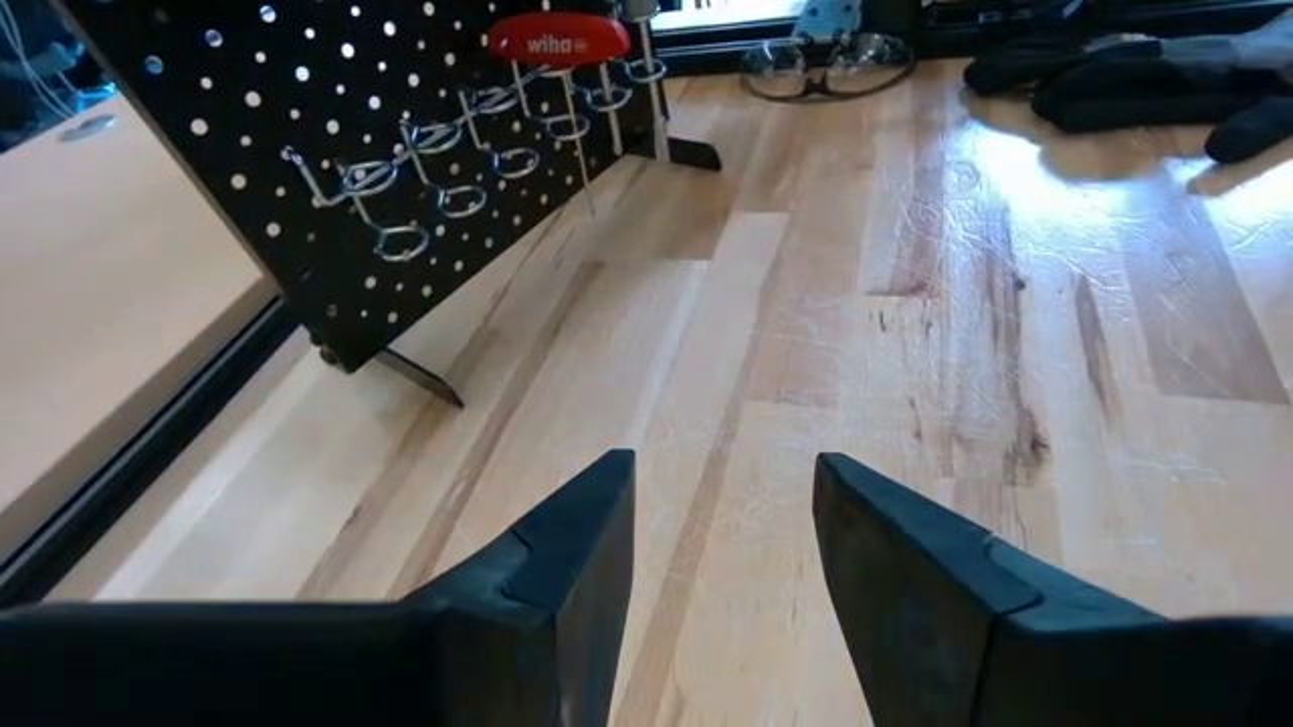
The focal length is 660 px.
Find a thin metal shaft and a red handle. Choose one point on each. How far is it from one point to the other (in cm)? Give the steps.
Thin metal shaft: pixel (568, 87), depth ≈ 39.6 cm
Red handle: pixel (540, 39), depth ≈ 34.9 cm
Difference across the image ≈ 1.1 cm
Depth difference = 39.6 − 34.9 = 4.7 cm
Straight-line distance = √(difference across the image² + depth difference²) = √(1.1² + 4.7²) = 4.8 cm
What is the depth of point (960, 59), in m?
0.525
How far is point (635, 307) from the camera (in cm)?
38.7
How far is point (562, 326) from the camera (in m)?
0.388
